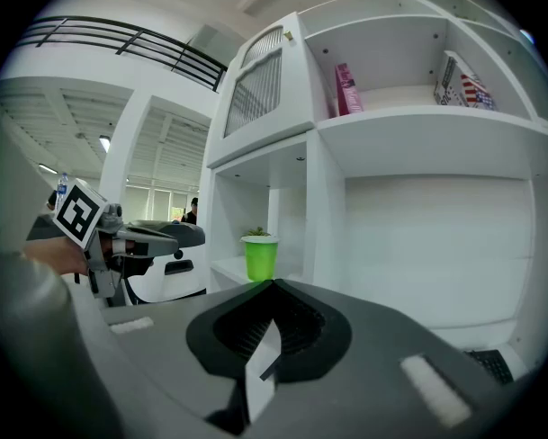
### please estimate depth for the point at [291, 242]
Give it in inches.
20.2

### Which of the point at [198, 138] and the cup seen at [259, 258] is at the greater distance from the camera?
point at [198, 138]

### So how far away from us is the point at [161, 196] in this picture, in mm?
3985

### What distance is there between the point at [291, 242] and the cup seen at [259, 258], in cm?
29.5

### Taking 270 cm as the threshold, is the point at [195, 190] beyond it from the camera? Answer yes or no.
yes

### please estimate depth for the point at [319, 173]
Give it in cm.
16.9

